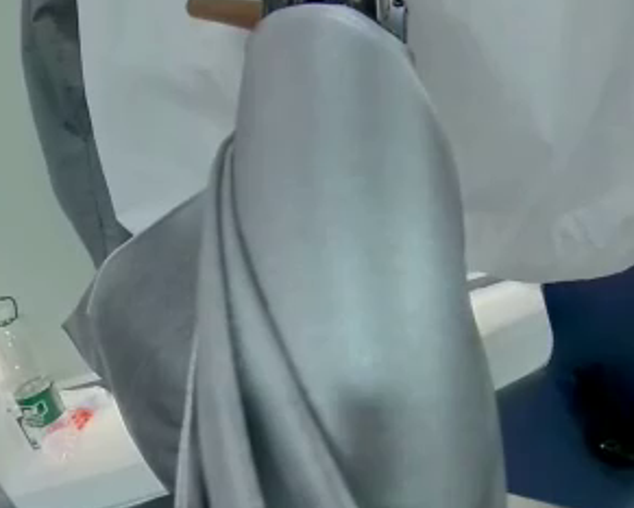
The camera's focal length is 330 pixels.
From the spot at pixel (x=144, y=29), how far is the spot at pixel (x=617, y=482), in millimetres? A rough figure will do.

740 mm

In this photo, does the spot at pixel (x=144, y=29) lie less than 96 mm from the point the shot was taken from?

no

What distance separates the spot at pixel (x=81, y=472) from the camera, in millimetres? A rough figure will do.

481 mm

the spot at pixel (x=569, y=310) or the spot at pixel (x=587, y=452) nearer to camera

the spot at pixel (x=587, y=452)

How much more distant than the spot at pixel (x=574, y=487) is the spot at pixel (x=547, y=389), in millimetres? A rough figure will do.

237 mm

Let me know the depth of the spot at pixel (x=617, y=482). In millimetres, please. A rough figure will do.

292 mm

